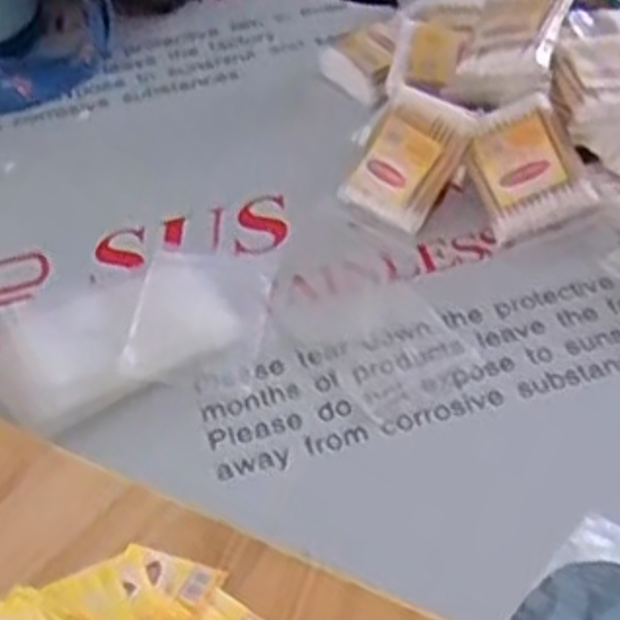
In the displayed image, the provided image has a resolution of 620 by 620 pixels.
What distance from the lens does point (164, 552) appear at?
450mm

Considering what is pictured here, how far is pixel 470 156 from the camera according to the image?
657 mm

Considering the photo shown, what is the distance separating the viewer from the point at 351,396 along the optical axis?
1.879ft

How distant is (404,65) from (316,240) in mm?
126

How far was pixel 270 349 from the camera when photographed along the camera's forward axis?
0.595 m

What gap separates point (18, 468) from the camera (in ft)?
1.596

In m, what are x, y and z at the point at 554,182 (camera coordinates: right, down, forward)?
(0.134, -0.070, 0.633)

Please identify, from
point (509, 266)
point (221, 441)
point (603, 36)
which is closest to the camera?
point (221, 441)

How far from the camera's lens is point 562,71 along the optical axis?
0.667 metres

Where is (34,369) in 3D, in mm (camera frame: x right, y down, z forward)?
(-137, 30, 588)

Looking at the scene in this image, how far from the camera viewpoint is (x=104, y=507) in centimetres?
46.8

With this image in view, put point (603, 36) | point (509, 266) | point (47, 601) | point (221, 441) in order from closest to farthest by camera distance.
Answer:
point (47, 601)
point (221, 441)
point (509, 266)
point (603, 36)

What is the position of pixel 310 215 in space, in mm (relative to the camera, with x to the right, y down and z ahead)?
(1, -54, 670)

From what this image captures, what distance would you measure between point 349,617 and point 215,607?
1.98 inches

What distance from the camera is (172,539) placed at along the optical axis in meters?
0.456

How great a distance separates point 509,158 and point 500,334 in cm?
10.9

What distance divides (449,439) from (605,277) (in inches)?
5.07

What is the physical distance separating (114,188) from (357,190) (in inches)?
6.78

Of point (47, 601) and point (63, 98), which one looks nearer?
point (47, 601)

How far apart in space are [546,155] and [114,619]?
35.4 cm

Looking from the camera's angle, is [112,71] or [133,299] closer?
[133,299]

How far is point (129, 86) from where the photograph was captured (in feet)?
2.550

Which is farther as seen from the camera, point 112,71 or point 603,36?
point 112,71
